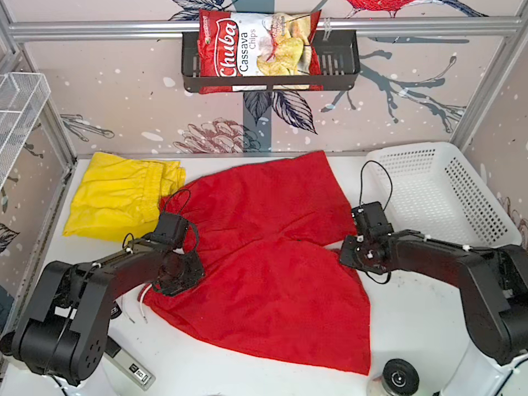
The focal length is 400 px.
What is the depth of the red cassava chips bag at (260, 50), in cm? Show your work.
Physical size ≈ 17.0 cm
Edges: (259, 10), (261, 90)
Size in the image = sqrt((261 - 259)^2 + (90 - 10)^2) = 80 px
Distance from the camera = focal length * physical size / size in the image = 400 * 17.0 / 80 = 85.0 cm
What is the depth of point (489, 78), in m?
1.069
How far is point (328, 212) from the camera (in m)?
1.091
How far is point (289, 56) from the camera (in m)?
0.911
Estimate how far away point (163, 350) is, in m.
0.864
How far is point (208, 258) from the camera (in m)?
0.989
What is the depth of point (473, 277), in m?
0.509
